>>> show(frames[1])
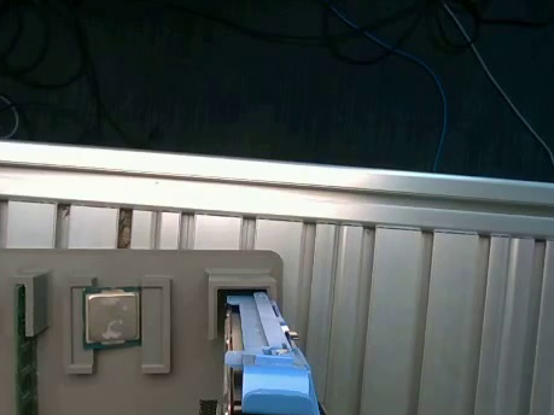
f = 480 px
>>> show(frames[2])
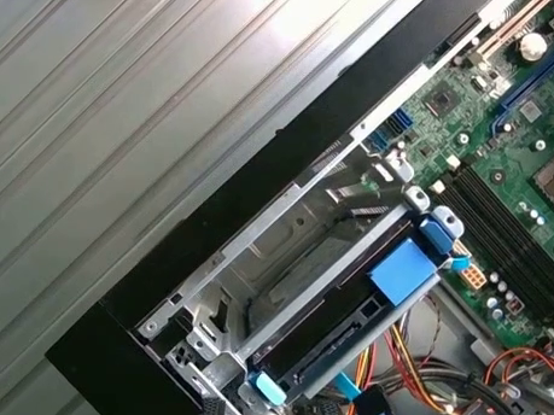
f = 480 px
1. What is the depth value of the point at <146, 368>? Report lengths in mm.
Roughly 198 mm.
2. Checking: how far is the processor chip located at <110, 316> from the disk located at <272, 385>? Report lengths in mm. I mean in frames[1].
That's roughly 192 mm.
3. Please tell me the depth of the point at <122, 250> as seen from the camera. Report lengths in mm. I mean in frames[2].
370 mm from the camera.
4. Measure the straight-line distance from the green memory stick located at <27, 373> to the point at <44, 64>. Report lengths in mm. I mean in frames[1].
Estimated: 1009 mm.
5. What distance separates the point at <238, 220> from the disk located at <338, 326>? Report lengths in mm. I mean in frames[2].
72 mm
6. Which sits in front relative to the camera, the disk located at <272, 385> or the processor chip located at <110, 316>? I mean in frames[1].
Closer: the disk
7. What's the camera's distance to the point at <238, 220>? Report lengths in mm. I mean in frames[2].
Maybe 203 mm.
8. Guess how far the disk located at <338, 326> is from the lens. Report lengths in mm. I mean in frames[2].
I'd say 225 mm.
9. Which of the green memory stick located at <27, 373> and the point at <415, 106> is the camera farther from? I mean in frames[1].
The point at <415, 106> is further away.
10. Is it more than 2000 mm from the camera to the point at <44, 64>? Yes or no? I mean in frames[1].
no
